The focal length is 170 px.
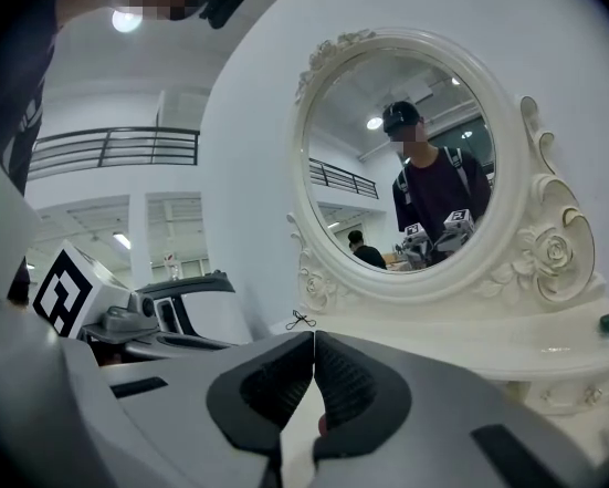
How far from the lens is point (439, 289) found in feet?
0.737

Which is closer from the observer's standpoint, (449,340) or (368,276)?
(449,340)

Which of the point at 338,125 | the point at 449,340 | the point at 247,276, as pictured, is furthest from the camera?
the point at 247,276

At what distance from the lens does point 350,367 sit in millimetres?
64

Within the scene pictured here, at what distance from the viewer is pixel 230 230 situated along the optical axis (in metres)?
1.112

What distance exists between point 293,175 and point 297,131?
0.144 meters

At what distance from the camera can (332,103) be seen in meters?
0.398

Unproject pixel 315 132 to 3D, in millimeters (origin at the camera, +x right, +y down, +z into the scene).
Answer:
(30, -339, 457)

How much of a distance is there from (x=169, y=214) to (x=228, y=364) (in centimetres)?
358.1

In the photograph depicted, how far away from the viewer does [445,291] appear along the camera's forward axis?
0.217 m

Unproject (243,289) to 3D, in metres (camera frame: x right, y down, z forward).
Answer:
(-0.402, 0.295, 1.050)

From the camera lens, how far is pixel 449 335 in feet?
0.635

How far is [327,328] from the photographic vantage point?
0.376m

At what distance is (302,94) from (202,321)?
885 millimetres

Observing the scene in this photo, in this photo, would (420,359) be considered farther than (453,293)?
No

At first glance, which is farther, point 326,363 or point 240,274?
point 240,274

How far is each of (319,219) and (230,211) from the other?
32.38 inches

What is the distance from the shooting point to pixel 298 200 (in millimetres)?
482

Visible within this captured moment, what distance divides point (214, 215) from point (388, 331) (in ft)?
5.186

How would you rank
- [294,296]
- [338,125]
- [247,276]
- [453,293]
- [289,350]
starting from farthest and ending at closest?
[247,276] → [294,296] → [338,125] → [453,293] → [289,350]

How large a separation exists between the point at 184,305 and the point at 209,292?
0.119 meters

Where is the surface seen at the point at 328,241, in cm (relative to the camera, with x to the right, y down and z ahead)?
(6.4, -0.6, 43.6)

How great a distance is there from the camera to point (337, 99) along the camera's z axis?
38.4cm
